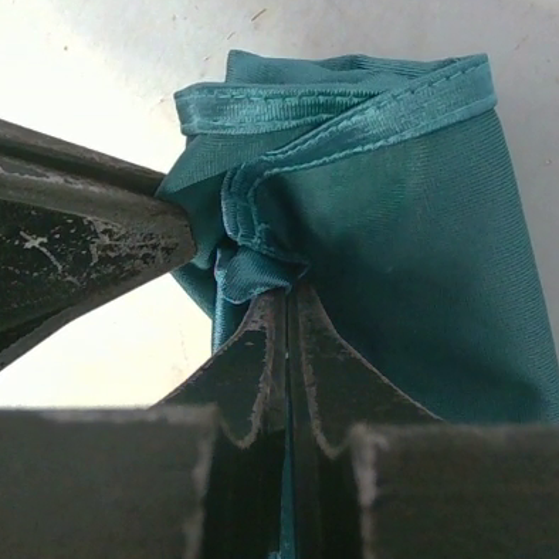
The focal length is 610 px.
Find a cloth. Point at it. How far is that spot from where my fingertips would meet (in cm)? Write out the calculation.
Where the fingertips would meet: at (288, 295), depth ~ 14.9 cm
Cloth: at (341, 179), depth ~ 11.3 cm
Ahead = object depth - fingertip depth = 11.3 - 14.9 = -3.6 cm
Right of the fingertips ~ 1.0 cm
Down from the fingertips ~ -2.5 cm
Total distance = sqrt(ahead**2 + right**2 + down**2) = sqrt((-3.6)**2 + 1.0**2 + (-2.5)**2) = 4.5 cm
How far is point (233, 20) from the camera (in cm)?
16.6
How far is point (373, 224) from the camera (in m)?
0.12
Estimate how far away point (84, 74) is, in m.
0.20
